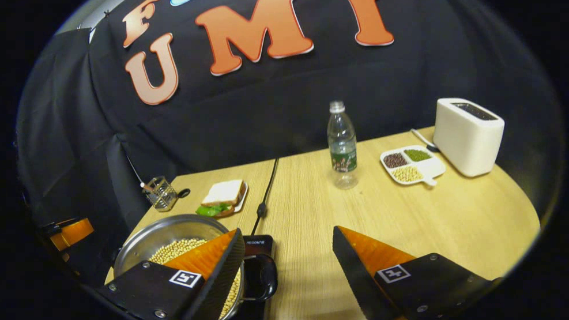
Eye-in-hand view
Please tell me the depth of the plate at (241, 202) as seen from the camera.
18.4in
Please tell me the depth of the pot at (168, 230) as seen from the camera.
12.5in
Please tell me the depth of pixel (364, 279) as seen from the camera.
2.9in
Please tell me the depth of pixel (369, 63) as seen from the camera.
19.6in
